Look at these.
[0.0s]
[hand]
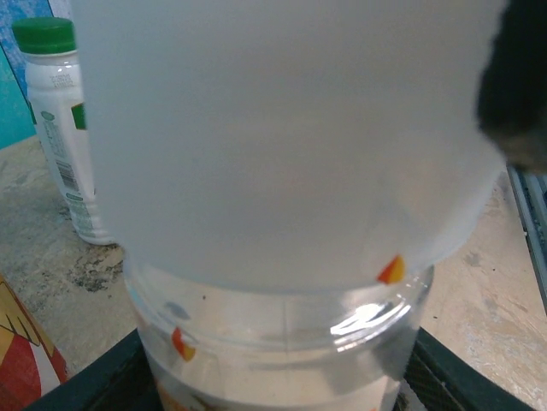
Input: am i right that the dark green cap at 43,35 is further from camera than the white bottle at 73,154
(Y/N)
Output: N.
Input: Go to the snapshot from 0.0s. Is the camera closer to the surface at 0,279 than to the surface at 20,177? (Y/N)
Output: Y.
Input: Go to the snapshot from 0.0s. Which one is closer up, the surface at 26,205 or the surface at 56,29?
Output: surface at 56,29
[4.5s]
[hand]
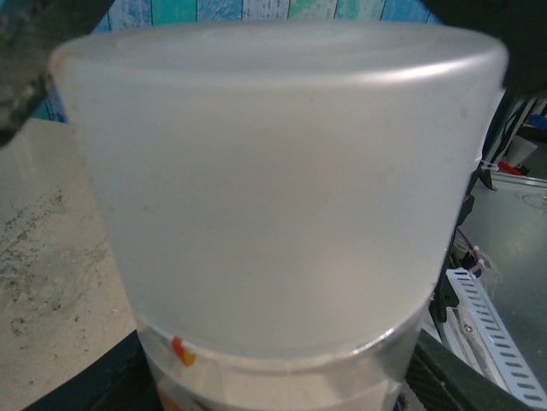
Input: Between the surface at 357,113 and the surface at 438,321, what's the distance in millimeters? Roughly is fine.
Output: 409
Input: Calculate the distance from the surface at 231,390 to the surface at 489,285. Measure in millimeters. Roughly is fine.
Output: 500
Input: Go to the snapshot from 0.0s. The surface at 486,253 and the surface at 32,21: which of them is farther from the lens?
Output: surface at 486,253
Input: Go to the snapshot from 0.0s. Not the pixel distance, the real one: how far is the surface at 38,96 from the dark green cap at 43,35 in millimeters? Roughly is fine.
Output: 44
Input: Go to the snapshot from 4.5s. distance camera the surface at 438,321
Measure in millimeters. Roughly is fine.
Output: 379
